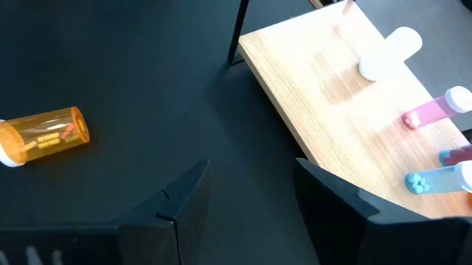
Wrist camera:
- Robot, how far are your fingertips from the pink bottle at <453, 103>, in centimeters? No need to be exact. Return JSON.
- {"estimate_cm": 24}
